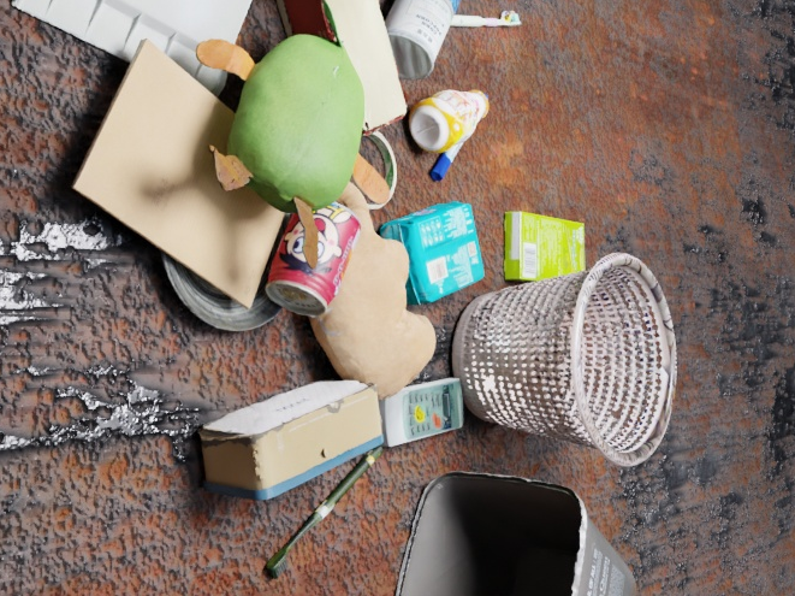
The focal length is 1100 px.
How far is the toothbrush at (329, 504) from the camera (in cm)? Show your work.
Opposite edges: (374, 448), (267, 576)
Physical size across the view ≈ 16.3 cm
Apparent size = √((374 − 267)² + (576 − 448)²) = 167 px
Distance = focal length × physical size / apparent size = 1100 × 16.3 / 167 = 107.4 cm
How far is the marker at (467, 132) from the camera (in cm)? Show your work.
Opposite edges: (471, 91), (441, 181)
Physical size across the view ≈ 11.2 cm
Apparent size = √((471 − 441)² + (181 − 91)²) = 95 px
Distance = focal length × physical size / apparent size = 1100 × 11.2 / 95 = 129.7 cm
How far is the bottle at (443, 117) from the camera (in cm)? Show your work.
Opposite edges: (411, 137), (487, 96)
Physical size across the view ≈ 9.8 cm
Apparent size = √((487 − 411)² + (137 − 96)²) = 86 px
Distance = focal length × physical size / apparent size = 1100 × 9.8 / 86 = 125.3 cm
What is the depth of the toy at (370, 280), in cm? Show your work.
Opposite edges: (339, 199), (405, 387)
Physical size across the view ≈ 19.8 cm
Apparent size = √((405 − 339)² + (387 − 199)²) = 199 px
Distance = focal length × physical size / apparent size = 1100 × 19.8 / 199 = 109.4 cm
